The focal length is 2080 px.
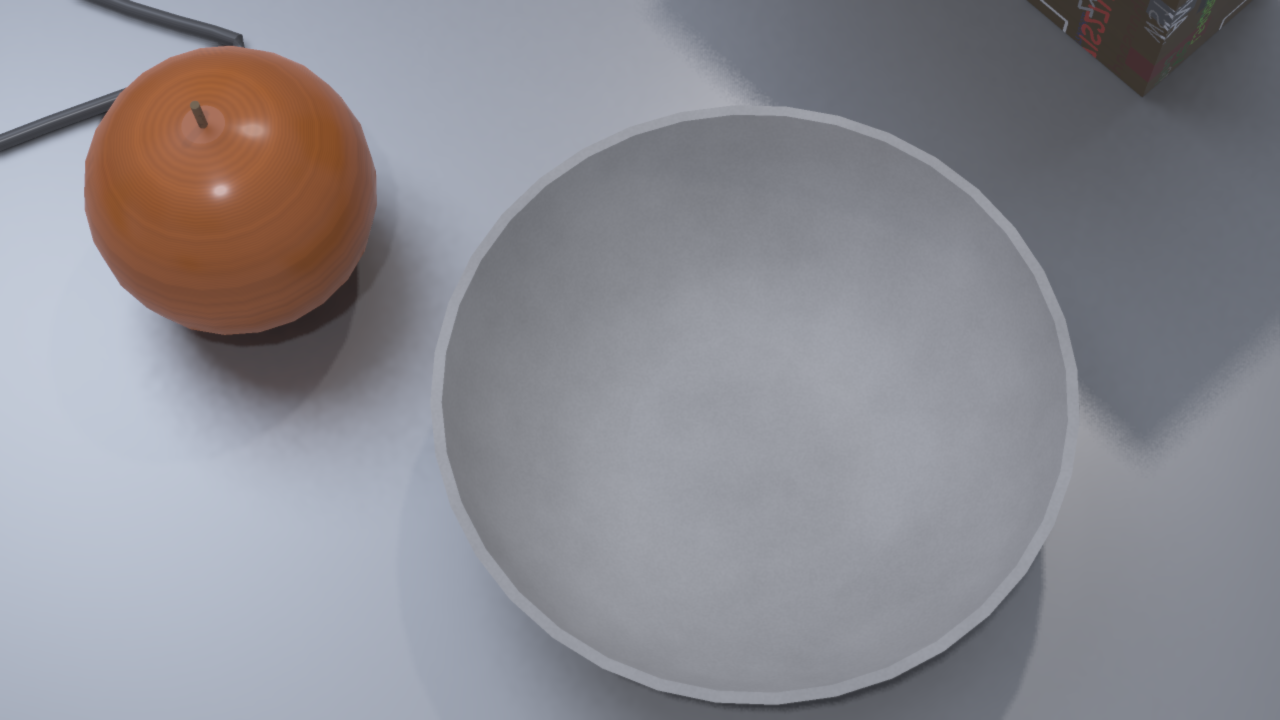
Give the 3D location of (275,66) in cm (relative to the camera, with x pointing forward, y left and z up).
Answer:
(56.5, 9.9, 8.0)

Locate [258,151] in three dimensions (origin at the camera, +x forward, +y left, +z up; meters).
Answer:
(0.547, 0.101, 0.055)

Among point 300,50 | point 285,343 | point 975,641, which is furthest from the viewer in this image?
point 300,50

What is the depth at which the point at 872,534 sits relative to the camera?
1.874 ft

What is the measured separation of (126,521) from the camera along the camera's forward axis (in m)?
0.584

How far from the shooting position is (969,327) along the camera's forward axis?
1.893ft

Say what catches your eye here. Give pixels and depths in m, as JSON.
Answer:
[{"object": "bowl", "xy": [755, 404], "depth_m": 0.588}]

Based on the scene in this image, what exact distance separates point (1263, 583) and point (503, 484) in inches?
8.24

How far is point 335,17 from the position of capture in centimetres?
64.8

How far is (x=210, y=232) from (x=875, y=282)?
0.186 m

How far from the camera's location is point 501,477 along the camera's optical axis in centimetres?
56.0

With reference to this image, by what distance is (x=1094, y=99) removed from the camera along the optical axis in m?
0.629

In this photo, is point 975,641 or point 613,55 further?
point 613,55

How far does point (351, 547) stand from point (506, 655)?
5.4 centimetres

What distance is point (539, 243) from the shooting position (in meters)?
0.577

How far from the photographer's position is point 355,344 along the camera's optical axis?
1.980 ft

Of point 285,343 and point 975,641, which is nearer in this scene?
point 975,641

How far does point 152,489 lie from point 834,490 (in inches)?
7.56
